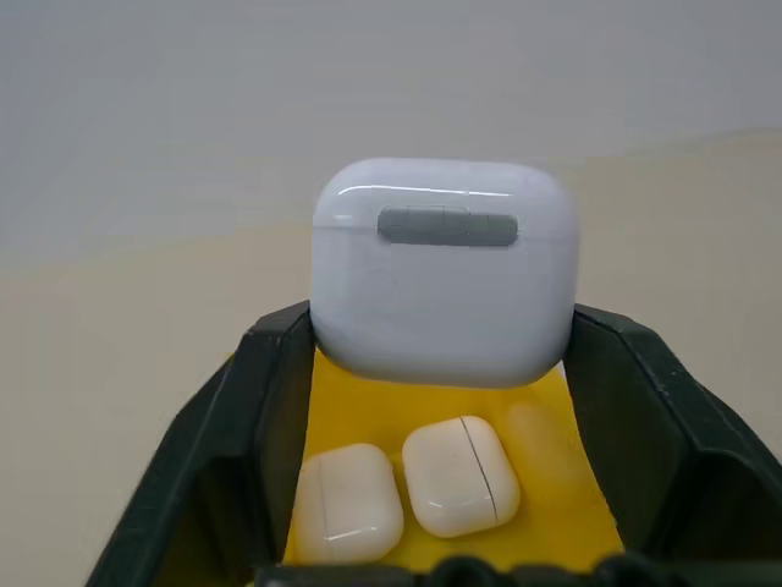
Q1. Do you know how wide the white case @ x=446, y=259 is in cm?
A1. 4.7

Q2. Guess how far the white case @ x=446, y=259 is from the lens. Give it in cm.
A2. 8.4

